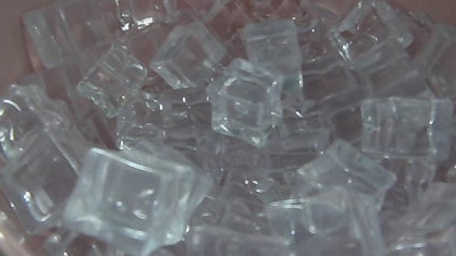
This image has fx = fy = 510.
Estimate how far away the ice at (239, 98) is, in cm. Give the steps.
Physical span ≈ 3.0 cm
Edges: (208, 87), (281, 114)
Span in pixels = sqrt((281 - 208)^2 + (114 - 87)^2) = 78 px
Distance from the camera = focal length * physical span / span in pixels = 510 * 3.0 / 78 = 19.6 cm
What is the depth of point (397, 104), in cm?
17.9
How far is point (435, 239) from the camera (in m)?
0.137
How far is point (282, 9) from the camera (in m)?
0.240
